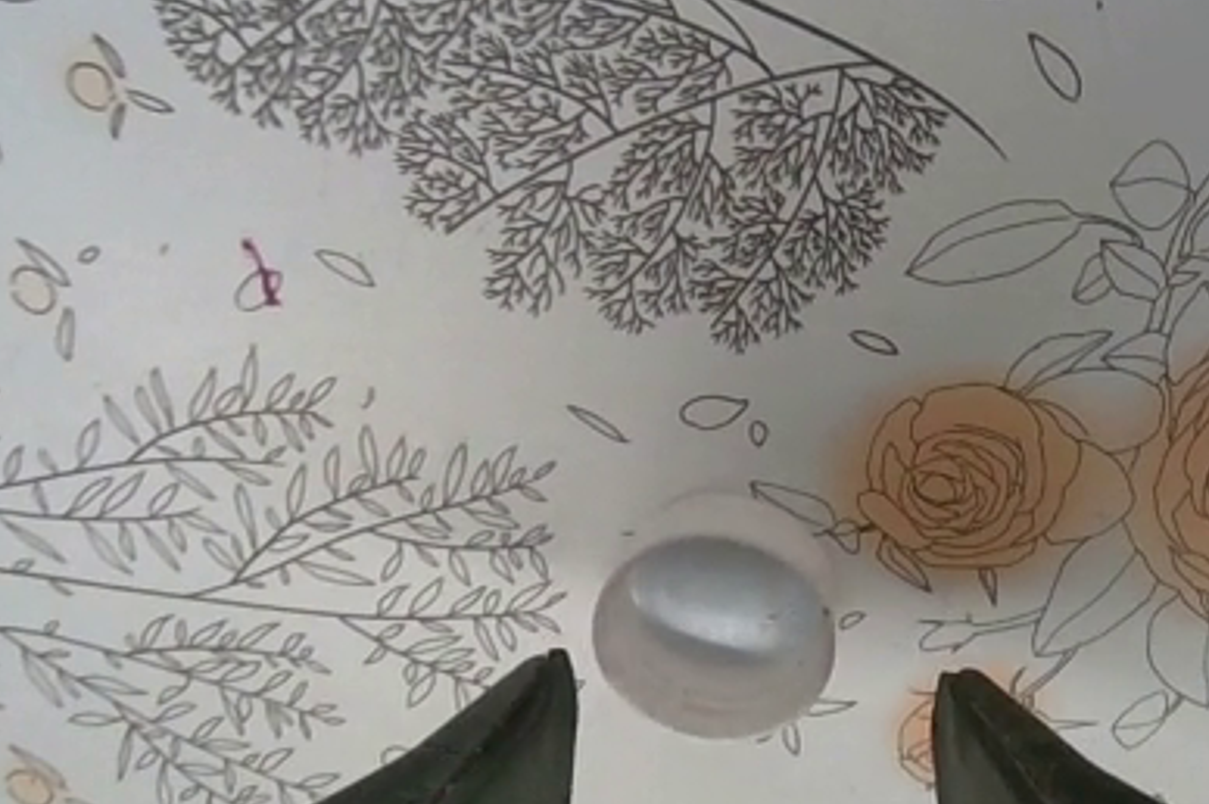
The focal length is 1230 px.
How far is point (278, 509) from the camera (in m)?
0.168
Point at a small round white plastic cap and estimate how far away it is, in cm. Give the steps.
Location: (715, 631)
Edges: (713, 493), (713, 737)
Apparent span = 737 - 493 = 244 px
Actual span ≈ 3.5 cm
Distance from the camera = focal length * actual span / apparent span = 1230 * 3.5 / 244 = 17.6 cm
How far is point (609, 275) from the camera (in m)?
0.151
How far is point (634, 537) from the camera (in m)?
0.166
